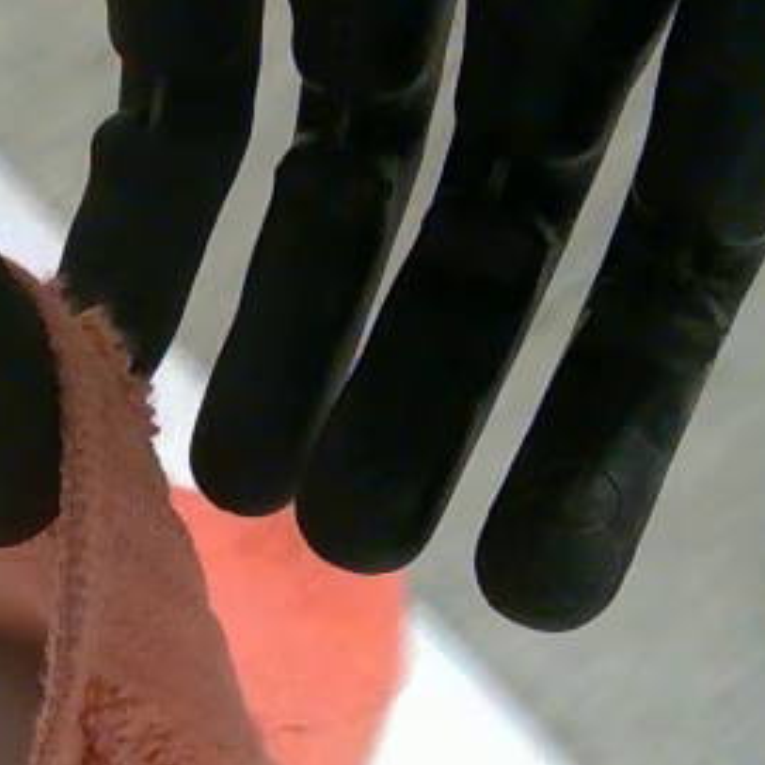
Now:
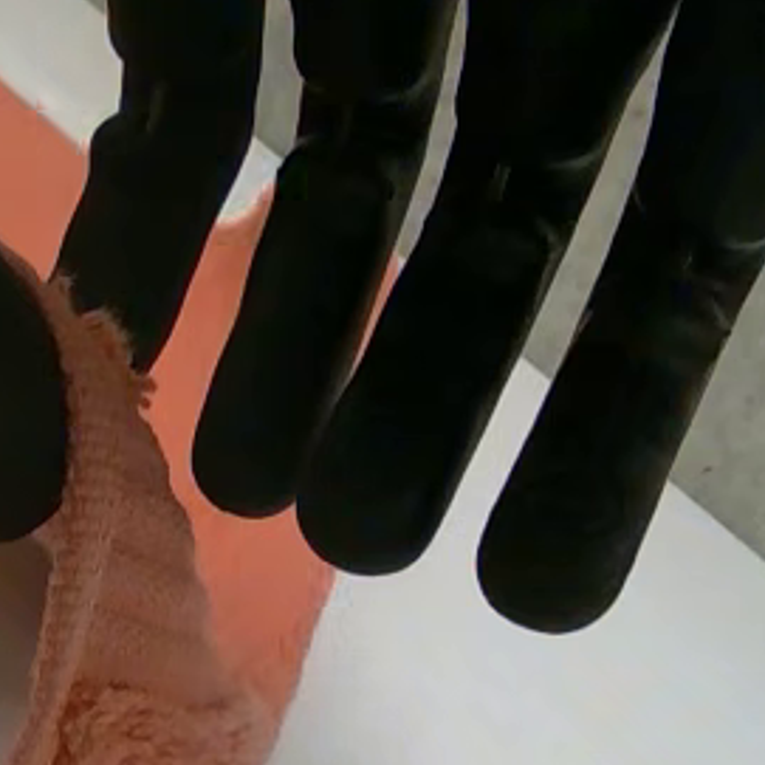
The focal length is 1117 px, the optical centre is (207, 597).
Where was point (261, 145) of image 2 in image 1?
hidden
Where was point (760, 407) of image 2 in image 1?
out of view
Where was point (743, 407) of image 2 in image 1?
out of view
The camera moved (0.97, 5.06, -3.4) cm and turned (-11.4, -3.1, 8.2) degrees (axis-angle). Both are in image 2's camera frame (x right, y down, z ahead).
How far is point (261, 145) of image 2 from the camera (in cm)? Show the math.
In image 1: hidden, so can't triangulate
Depth ≈ 70.4 cm
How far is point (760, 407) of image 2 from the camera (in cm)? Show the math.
In image 1: out of view, so can't triangulate
Depth ≈ 62.4 cm
